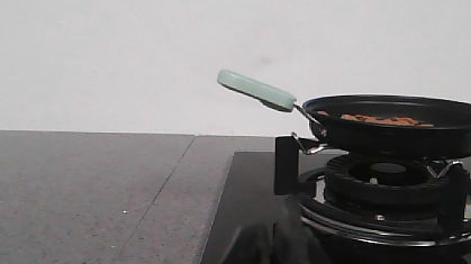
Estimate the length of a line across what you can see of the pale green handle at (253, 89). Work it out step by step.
Real span ≈ 6.2 cm
Endpoints: (218, 76), (294, 105)
Span in the image = √((294 − 218)² + (105 − 76)²) = 81 px
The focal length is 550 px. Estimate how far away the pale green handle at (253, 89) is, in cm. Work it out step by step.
Depth = focal length × real span ÷ span in the image = 550 × 6.2 ÷ 81 = 42.1 cm
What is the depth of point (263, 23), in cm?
72.2
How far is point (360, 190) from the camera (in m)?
0.439
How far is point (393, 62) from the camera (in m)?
0.733
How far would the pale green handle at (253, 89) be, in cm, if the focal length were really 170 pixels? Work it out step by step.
Depth = focal length × real span ÷ span in the image = 170 × 6.2 ÷ 81 = 13.0 cm
